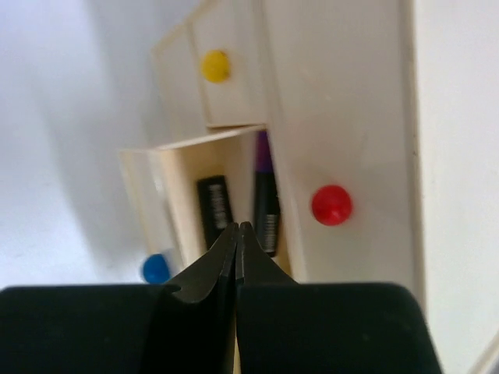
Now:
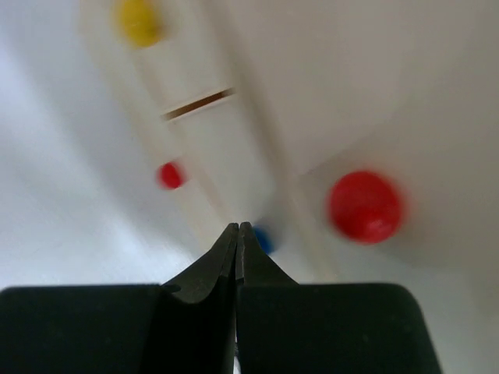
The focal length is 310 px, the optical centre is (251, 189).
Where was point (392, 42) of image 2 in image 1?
[354, 124]
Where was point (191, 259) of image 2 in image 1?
[183, 246]
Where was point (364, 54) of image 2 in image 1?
[342, 126]
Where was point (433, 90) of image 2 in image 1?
[368, 150]
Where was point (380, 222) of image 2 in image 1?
[338, 213]
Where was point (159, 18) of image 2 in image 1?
[228, 68]
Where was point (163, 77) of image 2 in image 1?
[214, 102]
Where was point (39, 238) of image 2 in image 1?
[74, 197]
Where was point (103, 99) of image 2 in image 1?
[151, 103]
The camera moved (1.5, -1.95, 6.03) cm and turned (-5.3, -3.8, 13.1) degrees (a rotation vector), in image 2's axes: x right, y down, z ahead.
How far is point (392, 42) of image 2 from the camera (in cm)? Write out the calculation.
Match in image 1: (354, 124)
Lens distortion: small
Corrected for the turn = (354, 124) rotated by (5.3, 3.8, -13.1) degrees = (359, 66)
Parallax in x = 359 - 392 = -33 px
Pixels from centre = 359 - 251 = 108 px
Depth = (focal length × move right - pixels from centre × move ahead) / parallax = (310 × 1.5 - 108 × 6.03) / (-33) = (465 - 651.24) / (-33) = -186.24 / (-33) = 5.6 cm
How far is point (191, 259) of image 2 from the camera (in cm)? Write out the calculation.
Match in image 1: (183, 246)
Lens distortion: small
Corrected for the turn = (183, 246) rotated by (5.3, 3.8, -13.1) degrees = (216, 228)
Parallax in y = 228 - 259 = -31 px
Pixels from centre = 228 - 189 = 39 px
Depth = (focal length × move down - pixels from centre × move ahead) / parallax = (310 × (-1.95) - 39 × 6.03) / (-31) = (-604.5 - 235.17) / (-31) = -839.67 / (-31) = 27.1 cm
